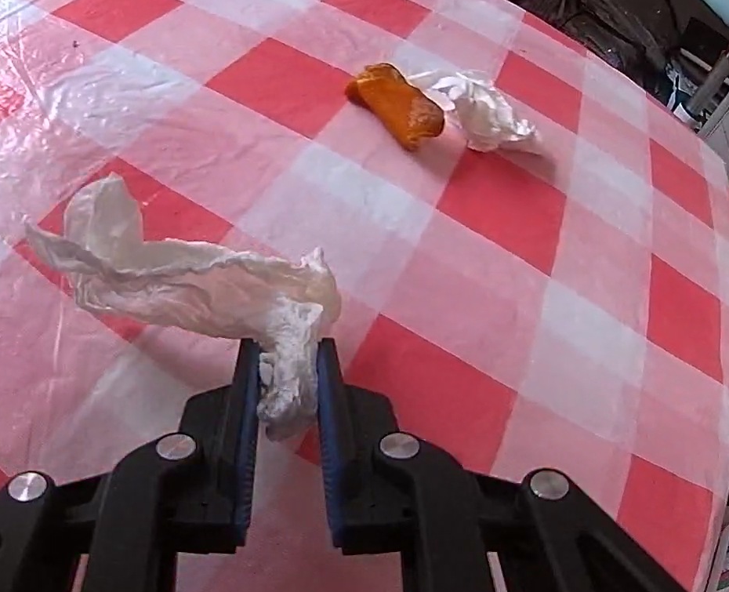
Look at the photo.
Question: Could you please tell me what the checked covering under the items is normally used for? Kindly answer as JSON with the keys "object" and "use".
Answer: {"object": "checked tablecloth", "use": "covering and protecting a table"}

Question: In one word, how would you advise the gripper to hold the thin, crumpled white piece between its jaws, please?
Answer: Gently

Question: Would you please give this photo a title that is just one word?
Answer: Cleanup

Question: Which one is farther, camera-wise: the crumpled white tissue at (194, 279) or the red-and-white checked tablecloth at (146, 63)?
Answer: red-and-white checked tablecloth

